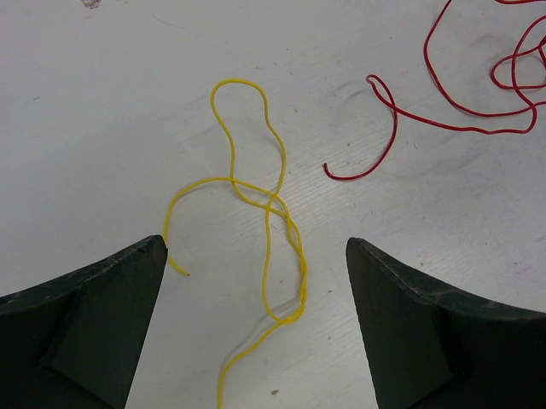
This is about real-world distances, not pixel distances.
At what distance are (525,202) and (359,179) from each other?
172 millimetres

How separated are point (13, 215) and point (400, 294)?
363mm

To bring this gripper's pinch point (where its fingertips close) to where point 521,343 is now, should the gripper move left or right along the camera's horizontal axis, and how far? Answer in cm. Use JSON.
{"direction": "right", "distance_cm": 4.3}

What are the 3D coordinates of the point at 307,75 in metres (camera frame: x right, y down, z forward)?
(0.042, -0.137, 0.345)

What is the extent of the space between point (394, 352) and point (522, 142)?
0.355 metres

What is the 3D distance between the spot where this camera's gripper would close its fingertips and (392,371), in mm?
74

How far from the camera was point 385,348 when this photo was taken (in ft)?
0.337

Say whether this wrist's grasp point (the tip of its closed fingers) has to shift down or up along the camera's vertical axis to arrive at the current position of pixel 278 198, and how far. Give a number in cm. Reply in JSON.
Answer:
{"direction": "up", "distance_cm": 2.5}

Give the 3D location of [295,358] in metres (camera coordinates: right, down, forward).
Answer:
(0.027, 0.141, 0.313)

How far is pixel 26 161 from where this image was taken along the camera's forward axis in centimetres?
32.6

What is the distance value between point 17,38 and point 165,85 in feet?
0.528

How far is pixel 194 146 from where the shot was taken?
1.091 ft

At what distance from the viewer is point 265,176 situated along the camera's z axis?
331 millimetres

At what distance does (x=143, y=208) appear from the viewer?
0.324 metres

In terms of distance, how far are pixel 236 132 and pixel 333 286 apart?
0.179 m

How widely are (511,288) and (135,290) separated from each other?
0.358m

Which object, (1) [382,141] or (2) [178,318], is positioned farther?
(1) [382,141]

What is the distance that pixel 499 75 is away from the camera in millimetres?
351

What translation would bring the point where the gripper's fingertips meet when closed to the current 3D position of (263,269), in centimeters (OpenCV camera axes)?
(0.2, 4.3, 17.2)

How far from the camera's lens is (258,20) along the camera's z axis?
35.0 cm

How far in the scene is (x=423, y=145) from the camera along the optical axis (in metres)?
0.340

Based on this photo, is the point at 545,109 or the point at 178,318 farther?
the point at 545,109

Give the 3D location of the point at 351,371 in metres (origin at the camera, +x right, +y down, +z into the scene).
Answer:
(0.079, 0.154, 0.313)

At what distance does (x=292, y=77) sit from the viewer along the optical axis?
34.4cm
